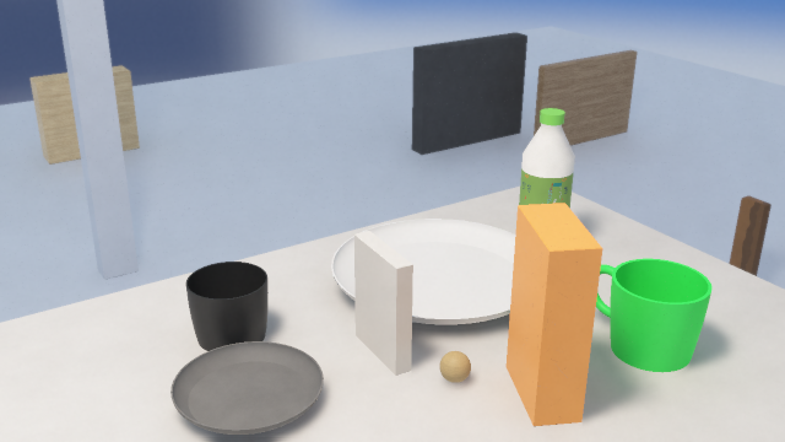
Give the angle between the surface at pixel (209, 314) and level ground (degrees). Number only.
87
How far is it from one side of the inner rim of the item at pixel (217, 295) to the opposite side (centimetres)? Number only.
8.2
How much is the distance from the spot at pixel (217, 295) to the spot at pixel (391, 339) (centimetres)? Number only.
21.8
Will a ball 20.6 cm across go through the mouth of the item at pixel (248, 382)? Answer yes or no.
no
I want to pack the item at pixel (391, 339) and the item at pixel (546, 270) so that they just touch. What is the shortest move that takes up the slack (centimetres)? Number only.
9.8
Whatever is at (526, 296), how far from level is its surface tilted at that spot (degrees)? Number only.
90
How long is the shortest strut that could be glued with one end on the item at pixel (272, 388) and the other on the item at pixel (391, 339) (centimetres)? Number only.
7.1
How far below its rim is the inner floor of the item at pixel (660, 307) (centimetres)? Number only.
8.2
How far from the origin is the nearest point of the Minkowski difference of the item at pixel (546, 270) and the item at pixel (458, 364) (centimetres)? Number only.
4.1
